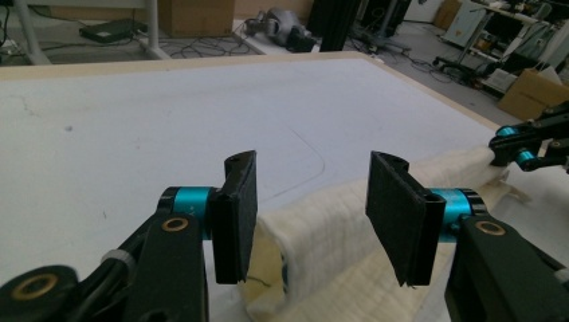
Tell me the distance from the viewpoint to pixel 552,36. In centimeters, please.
267.7 cm

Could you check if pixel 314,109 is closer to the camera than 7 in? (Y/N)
N

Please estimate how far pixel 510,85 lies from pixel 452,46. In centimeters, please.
168.1 cm

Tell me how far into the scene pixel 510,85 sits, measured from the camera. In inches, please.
106.1 in

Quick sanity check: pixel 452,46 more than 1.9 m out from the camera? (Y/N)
Y

